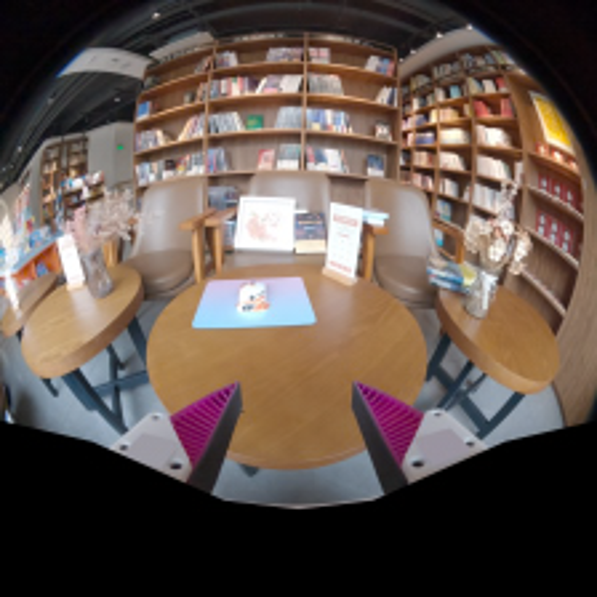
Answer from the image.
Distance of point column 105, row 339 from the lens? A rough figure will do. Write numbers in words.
forty centimetres
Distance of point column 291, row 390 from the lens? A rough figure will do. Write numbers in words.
thirty-four centimetres
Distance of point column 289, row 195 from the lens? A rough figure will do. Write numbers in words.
one hundred fifteen centimetres
